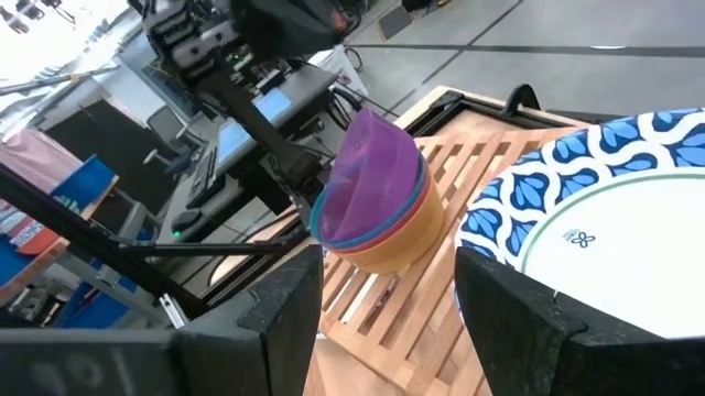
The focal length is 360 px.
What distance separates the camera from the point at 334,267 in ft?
1.22

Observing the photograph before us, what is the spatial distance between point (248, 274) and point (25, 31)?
16.671 ft

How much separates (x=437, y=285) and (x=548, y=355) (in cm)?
21.7

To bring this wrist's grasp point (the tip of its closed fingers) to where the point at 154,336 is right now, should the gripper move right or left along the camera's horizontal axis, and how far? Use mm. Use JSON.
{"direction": "left", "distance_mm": 32}

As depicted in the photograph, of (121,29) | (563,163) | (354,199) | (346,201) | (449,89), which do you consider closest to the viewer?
(563,163)

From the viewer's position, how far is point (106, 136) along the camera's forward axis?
401.7 centimetres

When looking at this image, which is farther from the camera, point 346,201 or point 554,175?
point 346,201

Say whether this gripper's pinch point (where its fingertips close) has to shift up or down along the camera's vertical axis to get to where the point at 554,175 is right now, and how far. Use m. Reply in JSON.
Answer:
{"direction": "up", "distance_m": 0.035}

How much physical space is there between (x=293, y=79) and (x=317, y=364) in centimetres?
109.2

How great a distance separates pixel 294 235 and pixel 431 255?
0.51m

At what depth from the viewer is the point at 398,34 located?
4.91 m

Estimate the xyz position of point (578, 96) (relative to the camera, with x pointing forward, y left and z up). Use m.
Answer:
(1.989, -1.258, 0.586)

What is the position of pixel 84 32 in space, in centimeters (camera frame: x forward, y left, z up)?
(416.3, 321.8, 198.6)

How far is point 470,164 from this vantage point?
36.2 cm

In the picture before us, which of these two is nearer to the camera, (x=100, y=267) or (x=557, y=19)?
(x=100, y=267)

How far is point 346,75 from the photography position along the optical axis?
3.57 meters

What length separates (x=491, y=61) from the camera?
2867mm

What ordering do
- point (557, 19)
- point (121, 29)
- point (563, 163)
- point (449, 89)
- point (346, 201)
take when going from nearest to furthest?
point (563, 163)
point (346, 201)
point (449, 89)
point (557, 19)
point (121, 29)

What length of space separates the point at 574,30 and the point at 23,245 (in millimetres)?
3701

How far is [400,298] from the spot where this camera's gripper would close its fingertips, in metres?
0.19

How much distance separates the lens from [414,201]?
27.6cm

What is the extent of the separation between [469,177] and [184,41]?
27.0 centimetres

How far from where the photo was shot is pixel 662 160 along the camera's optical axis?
20.5 cm

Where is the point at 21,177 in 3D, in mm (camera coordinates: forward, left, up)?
(585, 557, 37)

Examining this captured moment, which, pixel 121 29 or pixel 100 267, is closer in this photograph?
pixel 100 267

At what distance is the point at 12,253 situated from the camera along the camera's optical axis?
1.93 meters

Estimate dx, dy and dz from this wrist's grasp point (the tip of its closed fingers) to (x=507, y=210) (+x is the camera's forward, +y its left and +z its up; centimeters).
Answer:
(12.8, -9.1, 1.1)
